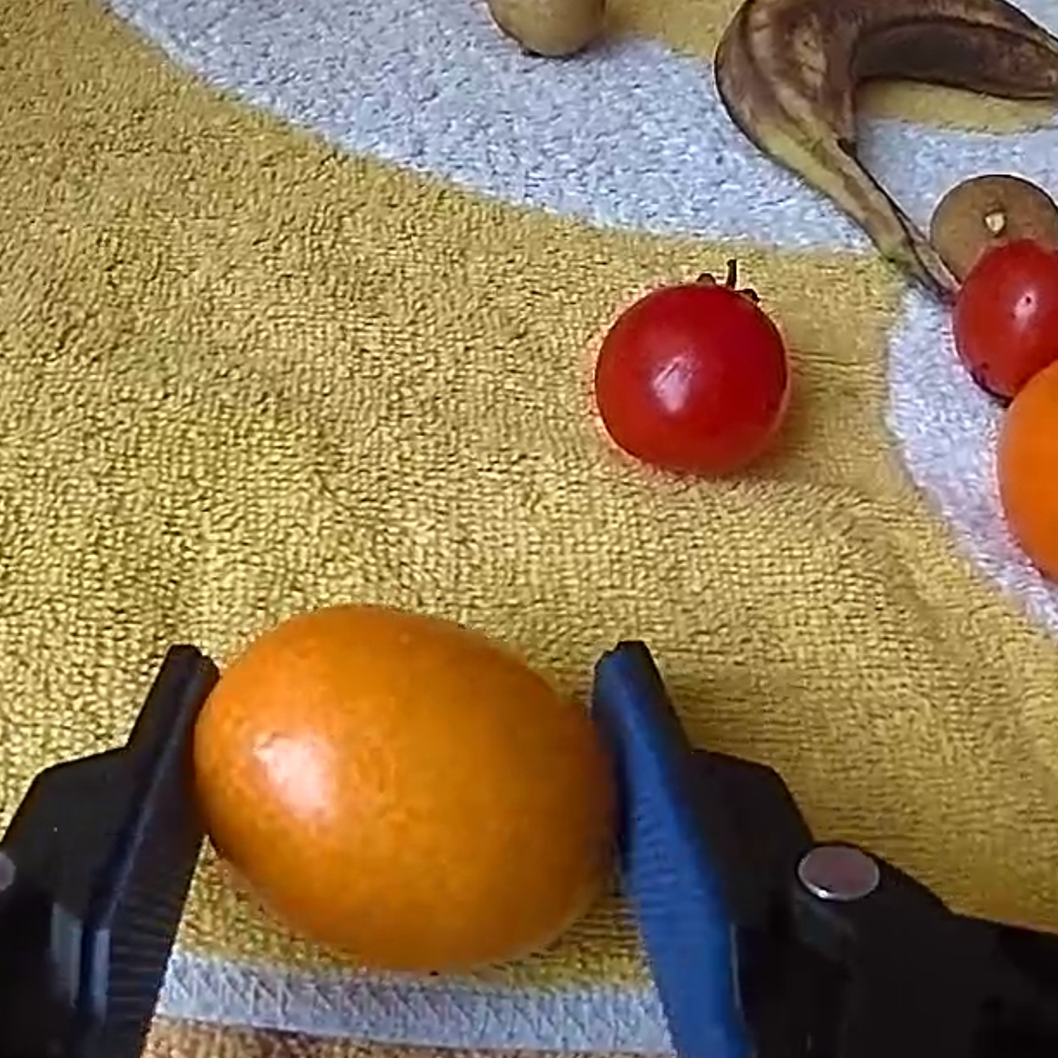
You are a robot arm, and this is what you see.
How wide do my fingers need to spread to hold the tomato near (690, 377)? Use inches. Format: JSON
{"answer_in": 1.1}

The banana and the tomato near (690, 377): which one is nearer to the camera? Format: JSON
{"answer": "tomato"}

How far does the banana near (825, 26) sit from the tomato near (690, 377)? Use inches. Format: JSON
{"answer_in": 4.4}

